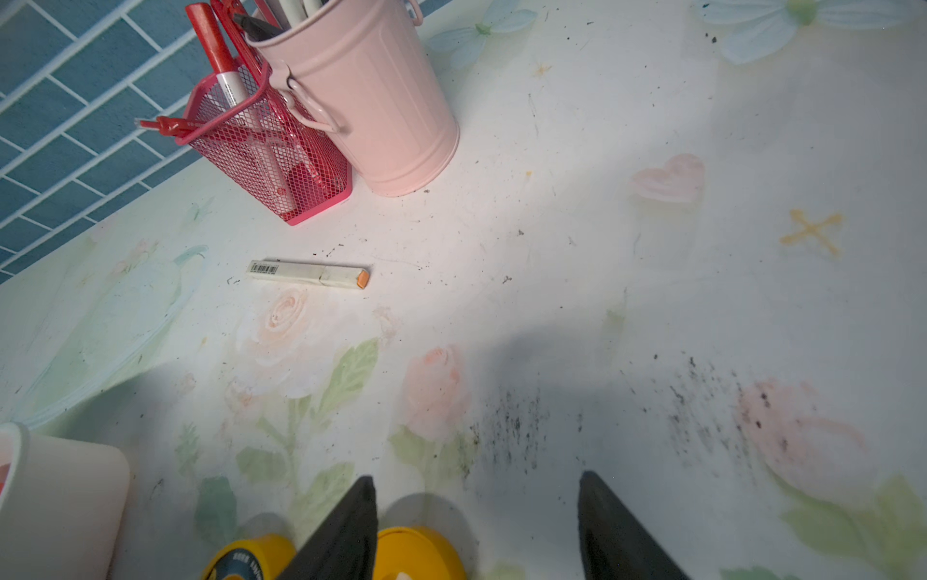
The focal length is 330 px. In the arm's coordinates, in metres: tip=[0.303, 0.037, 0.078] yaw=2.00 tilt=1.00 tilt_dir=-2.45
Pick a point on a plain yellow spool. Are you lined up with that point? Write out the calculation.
Plain yellow spool: at (413, 550)
Spot straight below the gripper: (526, 487)
Offset right in the image ≈ -0.048 m
Offset up in the image ≈ -0.024 m
Image right, in the arm's axes = (cos(yaw), sin(yaw)) = (cos(2.00), sin(2.00)) = (-0.416, 0.909)
Image up, in the arm's axes = (-sin(yaw), cos(yaw)) = (-0.909, -0.416)
Move = offset right × image right + offset up × image up = -0.048 × (-0.416, 0.909) + (-0.024) × (-0.909, -0.416) = (0.042, -0.034) m
Target = tip + move = (0.303, 0.037) + (0.042, -0.034) = (0.345, 0.003) m
Distance to move = √(0.042² + (-0.034)²) = 0.054 m
Lined up (within 0.02 m)? 0.054 ≥ 0.02, so no
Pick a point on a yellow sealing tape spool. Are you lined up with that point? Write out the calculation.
Yellow sealing tape spool: at (249, 558)
Spot straight below the gripper: (526, 487)
Offset right in the image ≈ -0.143 m
Offset up in the image ≈ -0.032 m
Image right, in the arm's axes = (cos(yaw), sin(yaw)) = (cos(2.00), sin(2.00)) = (-0.416, 0.909)
Image up, in the arm's axes = (-sin(yaw), cos(yaw)) = (-0.909, -0.416)
Move = offset right × image right + offset up × image up = -0.143 × (-0.416, 0.909) + (-0.032) × (-0.909, -0.416) = (0.089, -0.117) m
Target = tip + move = (0.303, 0.037) + (0.089, -0.117) = (0.392, -0.080) m
Distance to move = √(0.089² + (-0.117)²) = 0.147 m
Lined up (within 0.02 m)? 0.147 ≥ 0.02, so no
